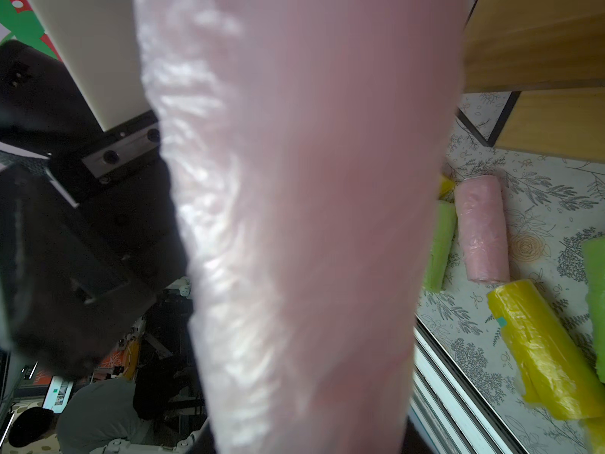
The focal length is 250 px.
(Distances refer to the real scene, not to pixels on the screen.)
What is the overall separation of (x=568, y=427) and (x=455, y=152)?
0.377 meters

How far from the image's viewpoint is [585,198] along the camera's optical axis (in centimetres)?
30.8

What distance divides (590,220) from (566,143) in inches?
3.89

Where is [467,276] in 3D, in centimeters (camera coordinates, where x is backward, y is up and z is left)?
(-35.9, -6.5, -23.6)

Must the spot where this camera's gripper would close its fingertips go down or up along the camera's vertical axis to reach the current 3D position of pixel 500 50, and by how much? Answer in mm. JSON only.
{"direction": "up", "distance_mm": 221}

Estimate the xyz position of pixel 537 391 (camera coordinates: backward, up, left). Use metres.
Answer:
(-0.279, -0.169, -0.260)

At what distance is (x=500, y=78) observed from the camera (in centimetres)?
25.2

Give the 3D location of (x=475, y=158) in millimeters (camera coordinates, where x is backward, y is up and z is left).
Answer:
(-426, 109, -295)

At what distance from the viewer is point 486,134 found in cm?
41.8

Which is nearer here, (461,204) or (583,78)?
(583,78)

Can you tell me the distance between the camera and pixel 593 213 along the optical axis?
30.0 cm

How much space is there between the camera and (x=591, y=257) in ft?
0.862

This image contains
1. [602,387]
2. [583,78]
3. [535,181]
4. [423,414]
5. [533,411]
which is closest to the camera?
[583,78]

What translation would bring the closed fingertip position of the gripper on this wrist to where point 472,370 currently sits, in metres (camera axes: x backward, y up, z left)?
(-0.267, -0.141, -0.241)

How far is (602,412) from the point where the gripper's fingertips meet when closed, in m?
0.343

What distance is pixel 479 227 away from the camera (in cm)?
35.1

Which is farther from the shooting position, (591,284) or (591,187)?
(591,187)

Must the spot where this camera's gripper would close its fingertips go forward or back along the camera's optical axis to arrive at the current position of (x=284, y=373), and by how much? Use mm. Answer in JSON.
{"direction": "back", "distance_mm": 38}

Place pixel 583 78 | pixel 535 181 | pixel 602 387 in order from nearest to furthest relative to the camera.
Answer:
pixel 583 78 → pixel 602 387 → pixel 535 181

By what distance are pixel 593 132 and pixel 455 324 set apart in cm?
29.3

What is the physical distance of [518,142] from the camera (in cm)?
37.3

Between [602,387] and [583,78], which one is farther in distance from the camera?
[602,387]

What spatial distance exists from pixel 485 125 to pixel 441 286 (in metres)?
0.266

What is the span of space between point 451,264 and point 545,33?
0.295 meters

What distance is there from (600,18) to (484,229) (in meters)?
0.219

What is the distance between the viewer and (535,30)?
23.8cm

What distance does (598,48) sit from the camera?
19.6 centimetres
